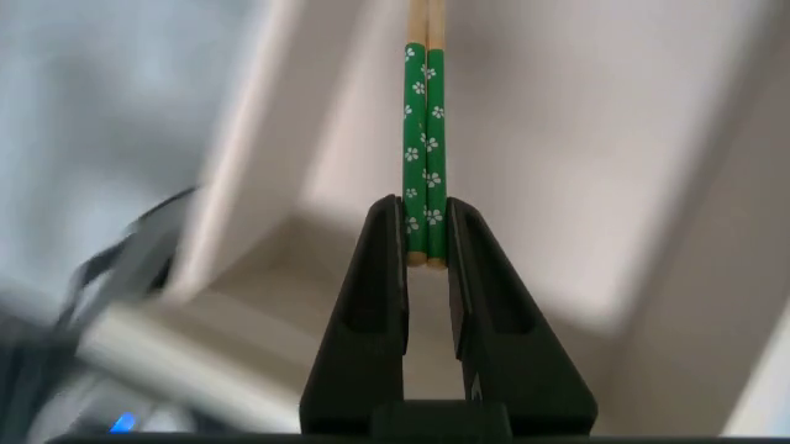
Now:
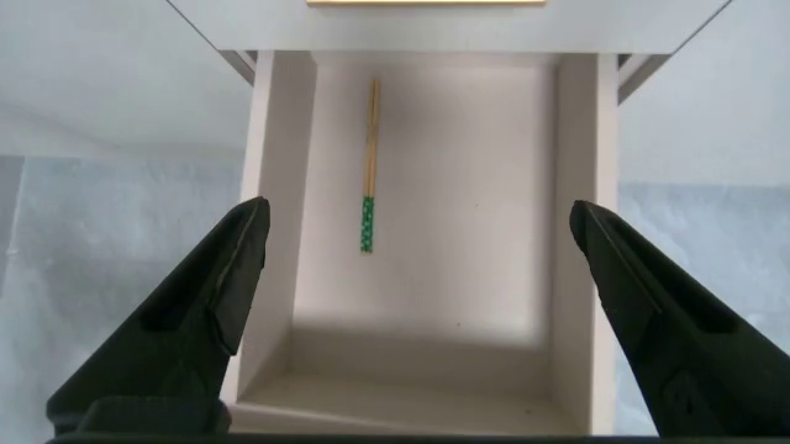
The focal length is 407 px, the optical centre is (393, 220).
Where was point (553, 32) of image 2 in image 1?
out of view
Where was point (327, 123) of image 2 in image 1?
out of view
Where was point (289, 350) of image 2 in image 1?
[277, 236]
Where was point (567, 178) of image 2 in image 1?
[750, 112]
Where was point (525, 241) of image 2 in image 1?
[629, 187]
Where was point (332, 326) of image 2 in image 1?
[339, 222]
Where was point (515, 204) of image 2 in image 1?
[636, 132]
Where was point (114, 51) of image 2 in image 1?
out of view
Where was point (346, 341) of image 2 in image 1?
[351, 245]
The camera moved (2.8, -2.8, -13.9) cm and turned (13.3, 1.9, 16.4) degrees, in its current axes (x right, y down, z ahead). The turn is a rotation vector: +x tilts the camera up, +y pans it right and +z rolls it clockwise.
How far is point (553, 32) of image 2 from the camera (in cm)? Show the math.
Same point in image 1: out of view, so can't triangulate
Depth ≈ 30.8 cm
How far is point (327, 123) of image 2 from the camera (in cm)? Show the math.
Same point in image 1: out of view, so can't triangulate
Depth ≈ 53.9 cm
